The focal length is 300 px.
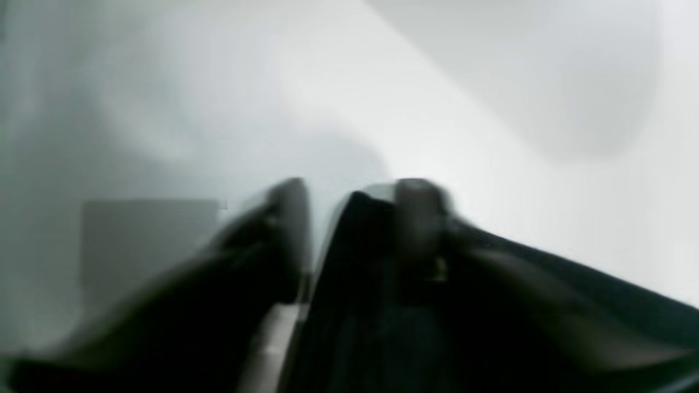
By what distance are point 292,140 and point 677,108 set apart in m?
0.177

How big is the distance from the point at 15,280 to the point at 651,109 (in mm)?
279

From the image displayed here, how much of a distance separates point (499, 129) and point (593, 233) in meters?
0.063

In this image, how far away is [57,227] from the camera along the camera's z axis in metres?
0.116

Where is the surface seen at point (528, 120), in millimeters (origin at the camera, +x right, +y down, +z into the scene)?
(76, -35, 130)

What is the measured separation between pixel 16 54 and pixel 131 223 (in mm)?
84

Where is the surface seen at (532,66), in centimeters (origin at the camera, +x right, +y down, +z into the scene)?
(7.9, -5.9, 13.2)

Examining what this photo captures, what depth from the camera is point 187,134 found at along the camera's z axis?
12.0cm

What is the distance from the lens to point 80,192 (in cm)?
11.8

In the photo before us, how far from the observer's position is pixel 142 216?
0.119 meters

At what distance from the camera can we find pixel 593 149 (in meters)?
0.132

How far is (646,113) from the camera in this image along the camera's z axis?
134 mm

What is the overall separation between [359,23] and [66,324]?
0.170m

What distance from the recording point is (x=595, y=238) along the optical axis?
131mm

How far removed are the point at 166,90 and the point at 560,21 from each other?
176mm

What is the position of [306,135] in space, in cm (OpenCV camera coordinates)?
(-2.0, -2.6, 12.2)

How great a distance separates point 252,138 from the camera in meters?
0.121

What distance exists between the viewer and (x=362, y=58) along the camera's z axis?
12.6 centimetres
